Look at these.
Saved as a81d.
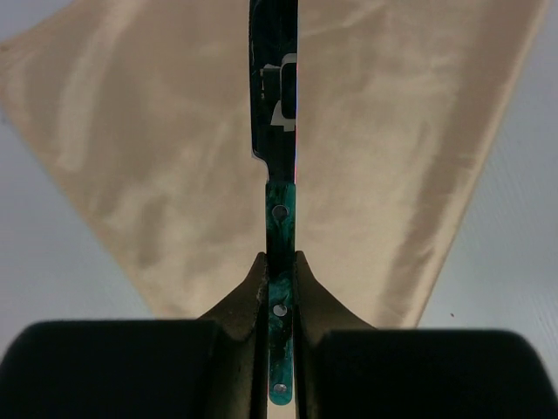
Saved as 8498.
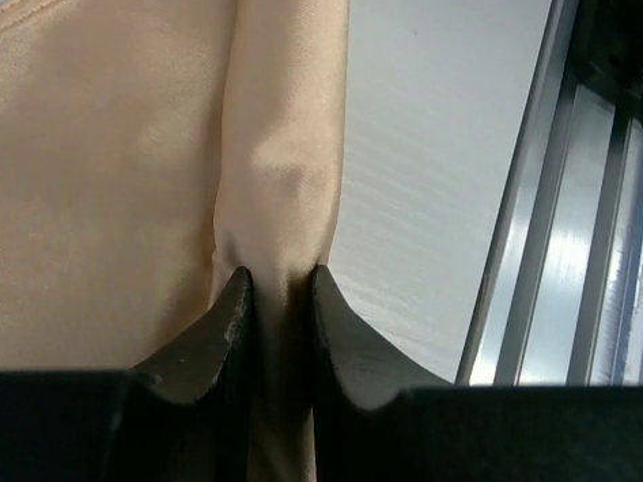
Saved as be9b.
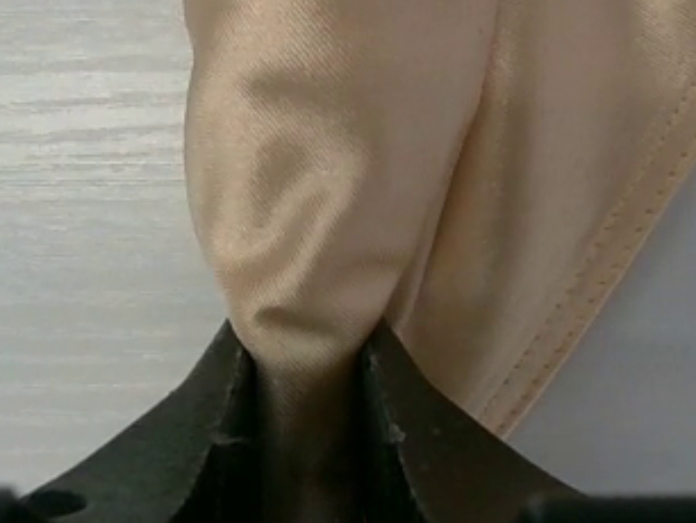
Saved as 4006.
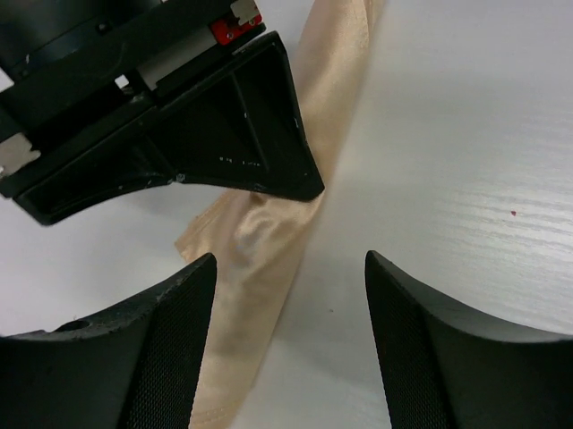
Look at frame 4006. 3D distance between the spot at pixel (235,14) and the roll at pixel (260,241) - 9.9 cm
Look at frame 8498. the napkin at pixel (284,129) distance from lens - 15.1 cm
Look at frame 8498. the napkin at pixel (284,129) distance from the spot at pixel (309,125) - 0.8 cm
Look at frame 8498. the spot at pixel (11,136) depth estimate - 14.2 cm
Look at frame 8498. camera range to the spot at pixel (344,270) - 17.6 cm
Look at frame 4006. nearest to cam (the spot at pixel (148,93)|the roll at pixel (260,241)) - the spot at pixel (148,93)
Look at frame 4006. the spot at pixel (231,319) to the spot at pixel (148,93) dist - 11.4 cm
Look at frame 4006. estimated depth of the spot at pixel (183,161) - 12.6 cm
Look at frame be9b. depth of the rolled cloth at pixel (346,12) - 10.5 cm
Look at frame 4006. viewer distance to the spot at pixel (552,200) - 15.0 cm
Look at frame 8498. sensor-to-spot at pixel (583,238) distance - 21.8 cm
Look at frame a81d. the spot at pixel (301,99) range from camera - 23.5 cm
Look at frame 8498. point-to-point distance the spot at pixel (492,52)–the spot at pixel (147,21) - 13.9 cm
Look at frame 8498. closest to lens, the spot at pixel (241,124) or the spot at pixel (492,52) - the spot at pixel (241,124)
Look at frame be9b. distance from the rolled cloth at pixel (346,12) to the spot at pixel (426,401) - 4.8 cm
